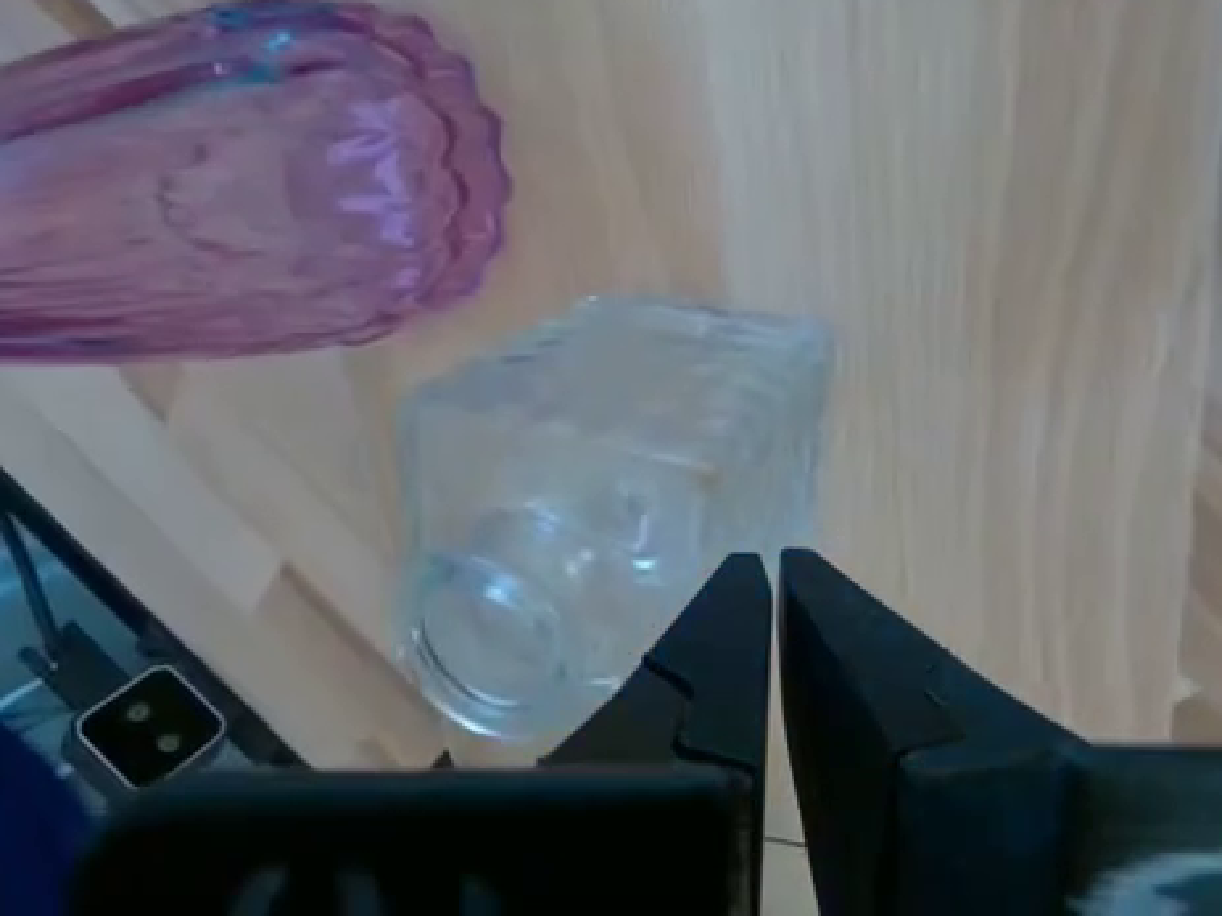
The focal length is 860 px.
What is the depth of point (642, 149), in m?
0.173
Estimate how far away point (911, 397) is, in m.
0.172
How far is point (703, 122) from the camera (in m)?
0.167
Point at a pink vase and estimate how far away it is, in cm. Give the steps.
Position in the image: (204, 188)
Edges: (156, 21), (171, 356)
Apparent size = √((171 − 156)² + (356 − 21)²) = 335 px
True size ≈ 5.5 cm
Distance from the camera = focal length × true size / apparent size = 860 × 5.5 / 335 = 14.1 cm
